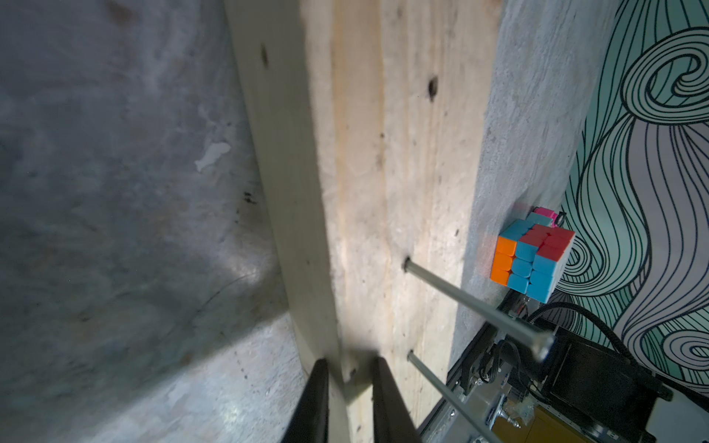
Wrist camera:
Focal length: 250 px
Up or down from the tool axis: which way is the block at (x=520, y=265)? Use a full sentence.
For pointing at the block at (x=520, y=265), the required vertical shift in the gripper's own frame is down.
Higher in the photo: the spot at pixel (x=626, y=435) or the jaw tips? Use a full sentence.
In the photo, the jaw tips appear higher than the spot at pixel (x=626, y=435).
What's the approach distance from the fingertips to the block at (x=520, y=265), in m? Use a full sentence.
Along the gripper's pointing direction, the block at (x=520, y=265) lies ahead of the fingertips by 0.149 meters.
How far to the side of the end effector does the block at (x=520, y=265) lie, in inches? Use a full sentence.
The lateral offset of the block at (x=520, y=265) from the gripper fingertips is 7.0 inches to the right.
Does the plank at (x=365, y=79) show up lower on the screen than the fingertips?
No.
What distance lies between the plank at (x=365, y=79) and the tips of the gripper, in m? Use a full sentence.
The plank at (x=365, y=79) is located 0.090 meters from the end effector's fingertips.
